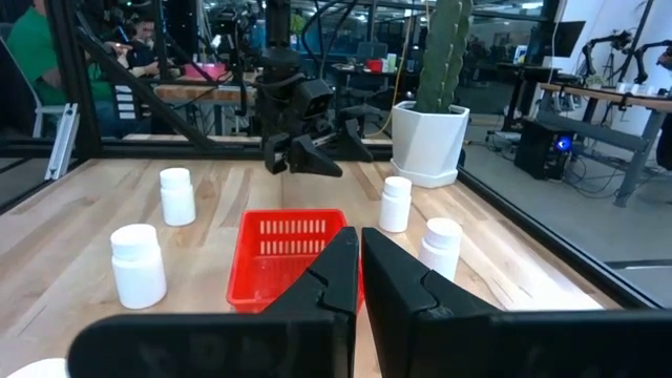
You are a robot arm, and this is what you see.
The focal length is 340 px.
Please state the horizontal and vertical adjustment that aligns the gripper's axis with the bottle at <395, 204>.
Right: 7.1 cm / down: 12.7 cm
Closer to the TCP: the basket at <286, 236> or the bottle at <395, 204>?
The basket
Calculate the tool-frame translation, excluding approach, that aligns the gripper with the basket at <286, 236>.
Left: 6.7 cm / down: 13.8 cm
